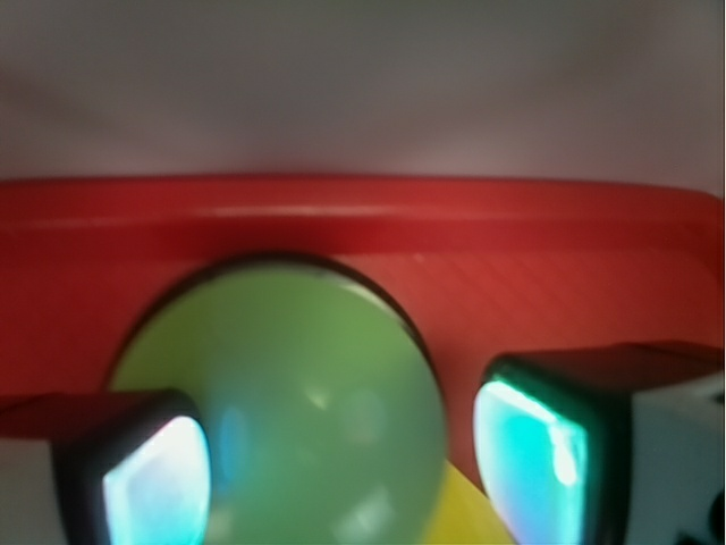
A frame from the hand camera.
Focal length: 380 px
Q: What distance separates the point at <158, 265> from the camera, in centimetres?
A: Estimated at 9.7 cm.
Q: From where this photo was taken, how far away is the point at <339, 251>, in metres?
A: It's about 0.102 m away.
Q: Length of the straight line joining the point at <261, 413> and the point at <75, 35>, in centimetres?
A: Close to 7.8 cm.
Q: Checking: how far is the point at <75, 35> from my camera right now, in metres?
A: The camera is 0.063 m from the point at <75, 35>.
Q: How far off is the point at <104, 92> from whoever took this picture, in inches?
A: The depth is 2.8 in.
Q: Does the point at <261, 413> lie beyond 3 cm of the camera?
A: Yes.
